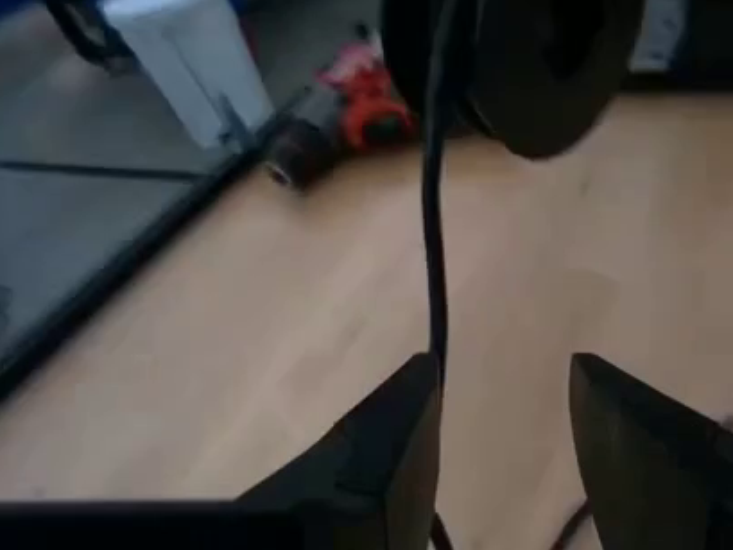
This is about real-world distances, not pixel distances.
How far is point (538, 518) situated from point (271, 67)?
3045mm

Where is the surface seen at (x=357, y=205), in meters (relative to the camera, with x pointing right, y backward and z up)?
(-0.005, -0.444, 0.053)

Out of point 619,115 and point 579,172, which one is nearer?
point 579,172

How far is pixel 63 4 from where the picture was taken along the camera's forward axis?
3.541 m

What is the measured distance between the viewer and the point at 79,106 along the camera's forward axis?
3577 mm

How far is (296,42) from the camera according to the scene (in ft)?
10.502

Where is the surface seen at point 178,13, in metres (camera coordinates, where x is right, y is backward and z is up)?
(-0.656, -2.167, 0.926)

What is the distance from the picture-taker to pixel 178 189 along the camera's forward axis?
7.759ft

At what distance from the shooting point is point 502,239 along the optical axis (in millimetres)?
357

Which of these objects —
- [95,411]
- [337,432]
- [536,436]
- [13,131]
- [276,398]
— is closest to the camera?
[337,432]

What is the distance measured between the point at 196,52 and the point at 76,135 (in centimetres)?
127.5

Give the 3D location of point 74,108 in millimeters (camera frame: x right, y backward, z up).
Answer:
(-1650, -3584, 953)

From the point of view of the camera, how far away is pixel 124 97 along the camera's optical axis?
11.269 feet

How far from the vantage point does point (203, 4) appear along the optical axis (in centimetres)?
219.2

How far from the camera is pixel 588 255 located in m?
0.322

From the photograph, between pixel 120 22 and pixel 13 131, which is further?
pixel 13 131

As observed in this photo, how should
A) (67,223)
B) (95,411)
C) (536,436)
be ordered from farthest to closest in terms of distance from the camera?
(67,223) > (95,411) > (536,436)

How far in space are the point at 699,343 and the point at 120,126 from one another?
128.33 inches

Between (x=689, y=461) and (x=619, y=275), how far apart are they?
0.861 ft

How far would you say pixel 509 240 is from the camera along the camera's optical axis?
1.160ft

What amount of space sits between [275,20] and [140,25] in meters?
1.573

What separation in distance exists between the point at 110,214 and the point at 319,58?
1.226 m
